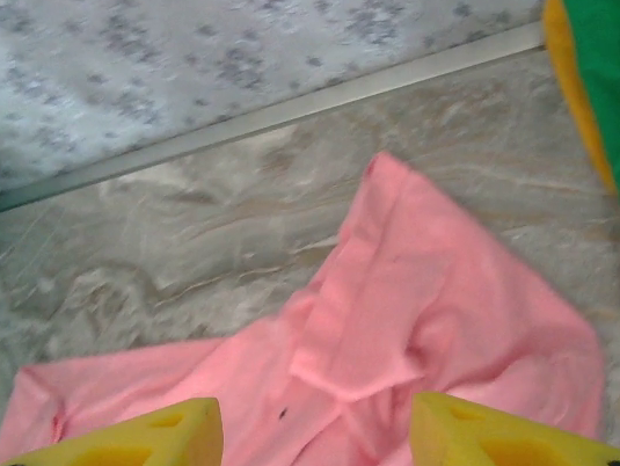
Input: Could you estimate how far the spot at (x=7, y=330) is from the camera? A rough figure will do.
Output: 458 mm
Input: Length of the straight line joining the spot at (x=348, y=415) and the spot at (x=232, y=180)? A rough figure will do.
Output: 215 mm
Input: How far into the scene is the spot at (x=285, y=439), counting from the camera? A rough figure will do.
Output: 287 mm
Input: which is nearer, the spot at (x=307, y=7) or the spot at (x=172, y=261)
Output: the spot at (x=307, y=7)
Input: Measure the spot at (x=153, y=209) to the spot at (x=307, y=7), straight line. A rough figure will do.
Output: 221 mm
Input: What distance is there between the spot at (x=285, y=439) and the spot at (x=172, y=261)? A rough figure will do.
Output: 179 mm
